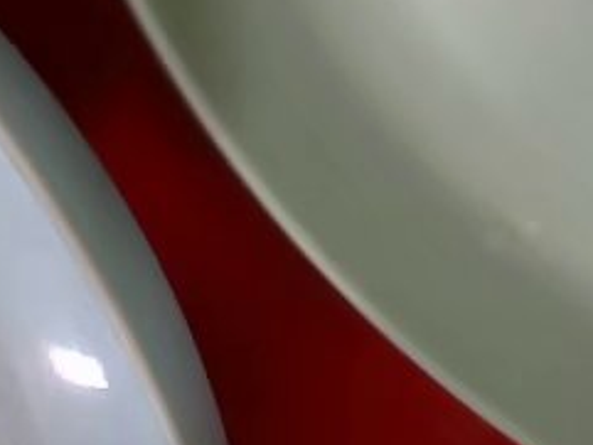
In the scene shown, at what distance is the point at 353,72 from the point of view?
0.087m

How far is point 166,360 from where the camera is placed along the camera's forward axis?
3.63 inches

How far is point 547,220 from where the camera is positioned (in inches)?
3.42

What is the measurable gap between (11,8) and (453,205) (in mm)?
58

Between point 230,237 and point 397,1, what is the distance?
35 millimetres

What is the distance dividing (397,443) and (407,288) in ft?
0.087

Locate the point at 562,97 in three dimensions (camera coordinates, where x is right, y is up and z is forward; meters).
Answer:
(0.026, 0.012, 0.082)

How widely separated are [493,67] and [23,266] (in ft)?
0.198

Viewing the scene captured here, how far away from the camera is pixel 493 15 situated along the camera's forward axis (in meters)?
0.081

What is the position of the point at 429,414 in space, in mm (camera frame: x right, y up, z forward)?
(17, -25, 102)

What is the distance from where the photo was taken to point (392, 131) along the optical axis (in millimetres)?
88

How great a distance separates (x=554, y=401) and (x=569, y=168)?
2.6 centimetres

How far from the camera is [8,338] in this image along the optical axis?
10.3 cm

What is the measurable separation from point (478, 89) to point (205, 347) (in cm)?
5.0

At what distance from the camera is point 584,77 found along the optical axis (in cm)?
8.1

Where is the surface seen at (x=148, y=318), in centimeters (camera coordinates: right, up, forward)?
(-1.7, -1.1, 9.3)

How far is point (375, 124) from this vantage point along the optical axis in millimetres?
88

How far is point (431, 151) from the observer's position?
8.7 cm
